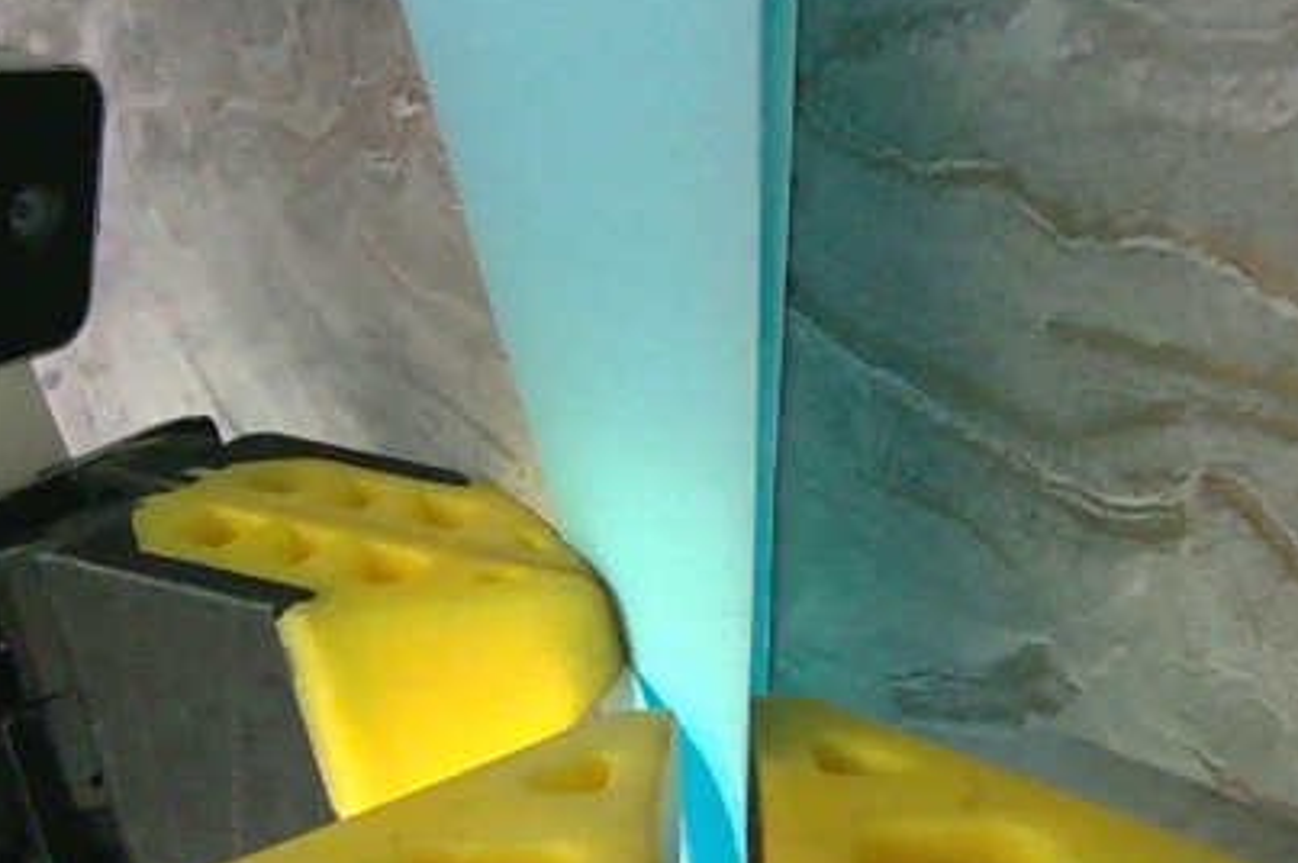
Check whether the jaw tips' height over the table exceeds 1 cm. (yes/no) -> yes
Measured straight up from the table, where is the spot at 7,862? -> 7.4 cm
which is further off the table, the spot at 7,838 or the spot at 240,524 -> the spot at 7,838
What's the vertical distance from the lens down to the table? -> 6.6 cm
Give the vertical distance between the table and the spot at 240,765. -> 4.7 cm
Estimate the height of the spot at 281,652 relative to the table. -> 4.1 cm
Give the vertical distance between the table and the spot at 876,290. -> 0.0 cm
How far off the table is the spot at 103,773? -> 6.1 cm
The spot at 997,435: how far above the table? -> 0.0 cm
